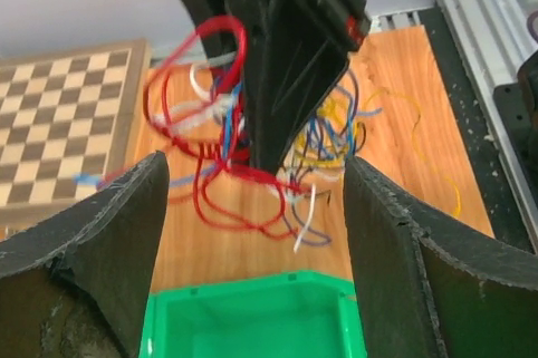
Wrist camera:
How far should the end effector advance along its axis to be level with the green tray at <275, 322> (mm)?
53 mm

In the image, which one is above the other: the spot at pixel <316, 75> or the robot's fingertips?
the spot at pixel <316, 75>

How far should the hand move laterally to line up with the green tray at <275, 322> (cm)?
1.7 cm right

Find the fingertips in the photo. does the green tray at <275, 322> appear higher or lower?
lower

